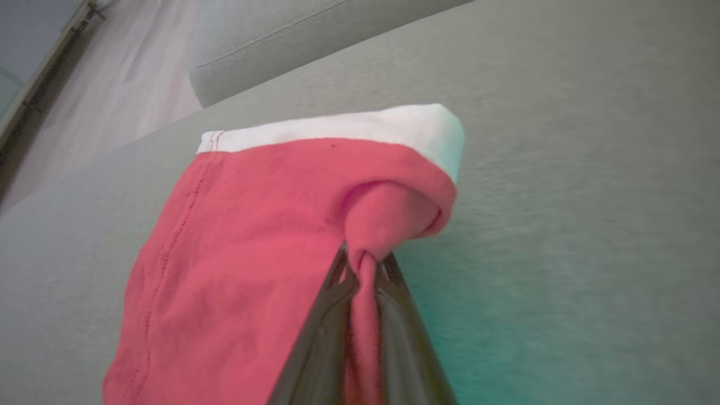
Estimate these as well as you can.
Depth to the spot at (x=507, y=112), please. Approx. 16.6cm.
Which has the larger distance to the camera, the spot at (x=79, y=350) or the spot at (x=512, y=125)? The spot at (x=79, y=350).
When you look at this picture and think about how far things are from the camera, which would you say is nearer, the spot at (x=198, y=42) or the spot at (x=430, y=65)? The spot at (x=430, y=65).
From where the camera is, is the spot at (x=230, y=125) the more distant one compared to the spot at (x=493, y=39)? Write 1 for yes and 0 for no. 1
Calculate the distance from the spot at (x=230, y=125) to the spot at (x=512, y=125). Approx. 24.1cm.
